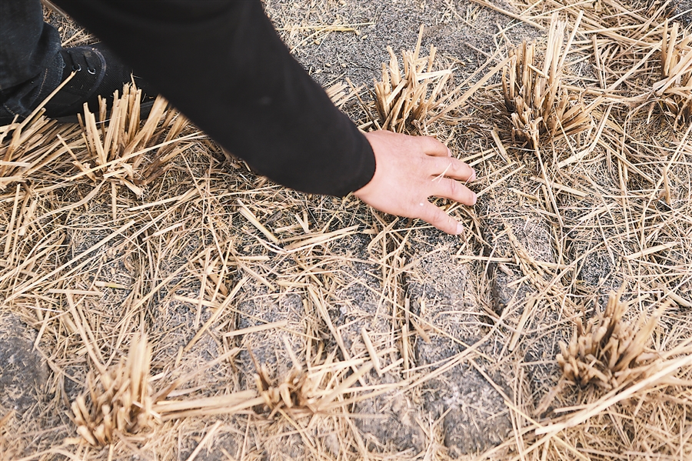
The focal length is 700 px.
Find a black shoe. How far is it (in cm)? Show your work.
Position in the image: (93, 82)
Endpoints: (45, 105), (141, 78)
Apparent size = √((141 - 45)² + (105 - 78)²) = 100 px
Physical size ≈ 17.3 cm
Distance = focal length · physical size / apparent size = 700 · 17.3 / 100 = 121.1 cm
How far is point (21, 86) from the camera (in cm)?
113.8
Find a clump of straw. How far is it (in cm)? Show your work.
Position in the image: (607, 350)
Endpoints: (536, 410), (668, 305)
Apparent size = √((668 - 536)² + (410 - 305)²) = 169 px
Physical size ≈ 23.0 cm
Distance = focal length · physical size / apparent size = 700 · 23.0 / 169 = 95.3 cm
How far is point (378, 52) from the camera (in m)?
1.307
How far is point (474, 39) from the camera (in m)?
1.334
